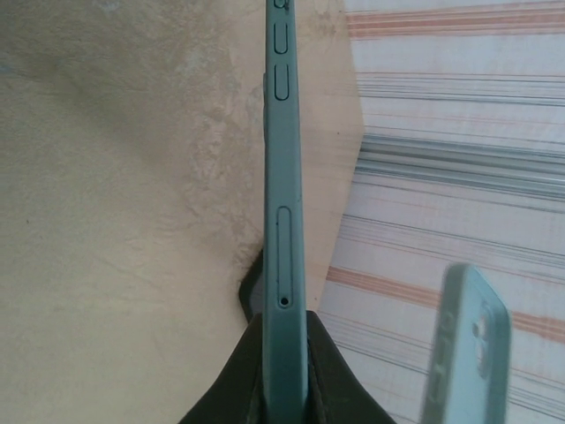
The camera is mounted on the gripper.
### What's the distance to the phone at 283,221 from the camera position? Reply in plain English.
The distance between the lens and the phone at 283,221 is 71 millimeters.

### I want the one farther from the camera, the case at 468,353 or the surface at 273,138. Reply in plain English.
Of the case at 468,353 and the surface at 273,138, the one with the larger depth is the case at 468,353.

### What's the depth to the surface at 319,159? Reply in plain English.
In camera coordinates, the surface at 319,159 has a depth of 433 millimeters.

### Would the surface at 508,60 be more than 1000 millimeters from the camera in this shot? Answer yes or no.
no

### Can you measure the phone at 283,221 to the surface at 319,159? Reply in plain English.
The direct distance between the phone at 283,221 and the surface at 319,159 works out to 372 millimeters.

### How far into the scene is the surface at 311,38, counting from the camera? Reply in plain English.
From where the picture was taken, the surface at 311,38 is about 343 millimeters away.

